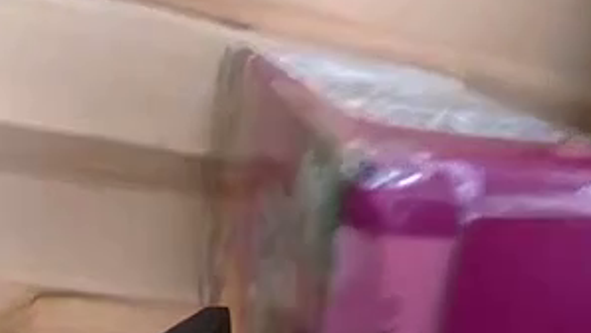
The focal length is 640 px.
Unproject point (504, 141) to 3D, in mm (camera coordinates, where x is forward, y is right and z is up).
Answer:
(72, 24, 3)

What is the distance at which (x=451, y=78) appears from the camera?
0.18 metres

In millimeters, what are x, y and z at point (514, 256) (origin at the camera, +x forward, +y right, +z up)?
(61, 21, -9)

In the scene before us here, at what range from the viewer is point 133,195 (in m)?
0.17

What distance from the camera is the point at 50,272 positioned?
0.577 ft

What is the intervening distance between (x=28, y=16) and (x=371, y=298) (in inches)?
5.16

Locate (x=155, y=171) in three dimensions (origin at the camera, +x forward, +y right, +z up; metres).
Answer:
(0.174, -0.037, -0.002)

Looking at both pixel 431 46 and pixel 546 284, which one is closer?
pixel 546 284

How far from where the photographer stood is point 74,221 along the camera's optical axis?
0.17 m

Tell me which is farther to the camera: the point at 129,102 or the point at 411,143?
the point at 129,102

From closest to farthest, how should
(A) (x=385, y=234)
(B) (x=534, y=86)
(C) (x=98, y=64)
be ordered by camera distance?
(A) (x=385, y=234) → (C) (x=98, y=64) → (B) (x=534, y=86)

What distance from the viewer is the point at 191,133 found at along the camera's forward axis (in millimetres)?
173

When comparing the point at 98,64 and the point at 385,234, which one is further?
the point at 98,64

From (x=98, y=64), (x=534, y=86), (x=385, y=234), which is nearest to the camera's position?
(x=385, y=234)

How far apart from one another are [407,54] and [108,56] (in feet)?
0.26

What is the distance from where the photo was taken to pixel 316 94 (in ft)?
0.28

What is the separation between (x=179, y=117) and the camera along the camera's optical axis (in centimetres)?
17.2

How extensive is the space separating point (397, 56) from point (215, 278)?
3.04 inches

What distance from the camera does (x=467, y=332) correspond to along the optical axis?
0.203ft

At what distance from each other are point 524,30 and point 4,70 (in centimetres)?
13.7

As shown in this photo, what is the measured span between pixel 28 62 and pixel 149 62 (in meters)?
0.03

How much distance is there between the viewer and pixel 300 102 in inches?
3.33

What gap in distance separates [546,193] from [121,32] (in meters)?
0.13
